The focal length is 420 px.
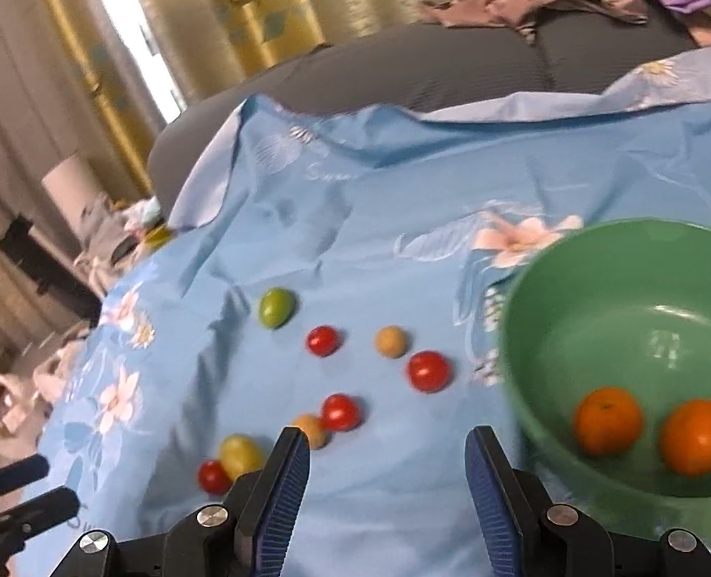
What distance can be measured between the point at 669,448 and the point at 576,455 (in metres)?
0.057

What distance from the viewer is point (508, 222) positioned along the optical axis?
389 mm

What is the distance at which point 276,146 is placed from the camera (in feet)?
2.183

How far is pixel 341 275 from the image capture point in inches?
16.78

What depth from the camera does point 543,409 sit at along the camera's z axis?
0.772 ft

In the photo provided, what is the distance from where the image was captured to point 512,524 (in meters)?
0.069

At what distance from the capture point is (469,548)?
18.4cm

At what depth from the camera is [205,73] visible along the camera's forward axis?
1011 mm

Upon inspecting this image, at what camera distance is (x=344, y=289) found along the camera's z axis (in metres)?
0.422

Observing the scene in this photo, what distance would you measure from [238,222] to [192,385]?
34.2 cm

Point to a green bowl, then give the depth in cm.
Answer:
(672,298), 24.3 cm

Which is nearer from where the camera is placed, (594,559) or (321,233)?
(594,559)

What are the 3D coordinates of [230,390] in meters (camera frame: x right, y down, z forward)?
(-0.120, 0.095, 0.379)

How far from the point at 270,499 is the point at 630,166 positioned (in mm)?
491

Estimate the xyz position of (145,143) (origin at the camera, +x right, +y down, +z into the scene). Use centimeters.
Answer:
(-65.5, -46.1, 113.6)

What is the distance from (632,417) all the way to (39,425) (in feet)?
3.432

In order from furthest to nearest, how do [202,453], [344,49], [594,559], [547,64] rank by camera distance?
[344,49]
[547,64]
[202,453]
[594,559]

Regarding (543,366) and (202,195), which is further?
(202,195)
